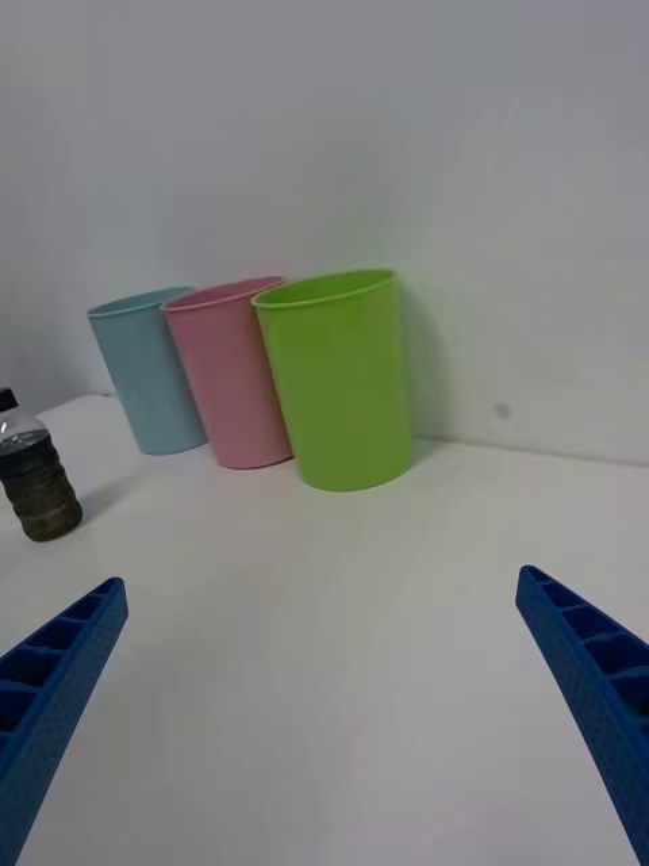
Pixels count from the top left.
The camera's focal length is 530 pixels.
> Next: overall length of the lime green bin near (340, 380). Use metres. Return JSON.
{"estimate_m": 0.255}
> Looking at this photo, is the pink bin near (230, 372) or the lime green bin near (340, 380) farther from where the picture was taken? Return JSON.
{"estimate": "pink bin"}
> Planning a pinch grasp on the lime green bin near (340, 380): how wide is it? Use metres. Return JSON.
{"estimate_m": 0.140}
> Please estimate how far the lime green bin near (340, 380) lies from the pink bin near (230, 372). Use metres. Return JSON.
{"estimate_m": 0.155}
